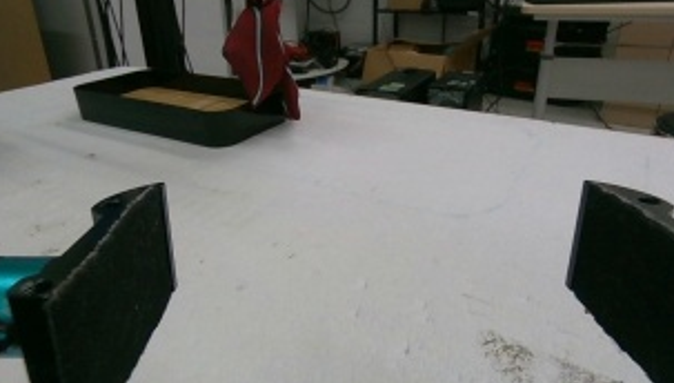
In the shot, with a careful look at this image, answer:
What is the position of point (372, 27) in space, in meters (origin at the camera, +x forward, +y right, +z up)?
(3.425, 0.250, 1.158)

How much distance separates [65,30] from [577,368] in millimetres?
2485

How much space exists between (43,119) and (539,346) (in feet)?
1.560

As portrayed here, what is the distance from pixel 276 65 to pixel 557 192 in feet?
0.704

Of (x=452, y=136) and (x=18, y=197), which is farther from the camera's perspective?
(x=452, y=136)

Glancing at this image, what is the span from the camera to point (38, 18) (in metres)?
2.181

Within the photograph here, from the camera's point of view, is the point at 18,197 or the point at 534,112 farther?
the point at 534,112

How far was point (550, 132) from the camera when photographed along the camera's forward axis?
39.7 cm

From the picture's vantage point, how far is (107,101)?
43.0 cm

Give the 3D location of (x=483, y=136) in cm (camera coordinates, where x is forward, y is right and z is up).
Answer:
(39.3, 11.8, 4.4)

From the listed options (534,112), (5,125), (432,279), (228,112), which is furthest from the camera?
(534,112)

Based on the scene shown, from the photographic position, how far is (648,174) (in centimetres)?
32.0

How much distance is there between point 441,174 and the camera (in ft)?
1.071

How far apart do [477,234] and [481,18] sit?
2909 mm

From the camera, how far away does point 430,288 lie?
0.217m

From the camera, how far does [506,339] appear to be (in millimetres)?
188

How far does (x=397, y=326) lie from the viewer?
195 mm

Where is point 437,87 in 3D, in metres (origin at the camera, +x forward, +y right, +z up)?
(1.804, 0.370, 0.384)

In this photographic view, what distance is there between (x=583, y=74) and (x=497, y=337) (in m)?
1.803

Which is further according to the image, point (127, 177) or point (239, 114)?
point (239, 114)

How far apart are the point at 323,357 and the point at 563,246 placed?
14.0 centimetres

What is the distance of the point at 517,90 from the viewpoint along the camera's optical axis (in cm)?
282.0

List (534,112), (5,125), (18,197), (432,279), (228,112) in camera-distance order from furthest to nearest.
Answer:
(534,112) → (5,125) → (228,112) → (18,197) → (432,279)
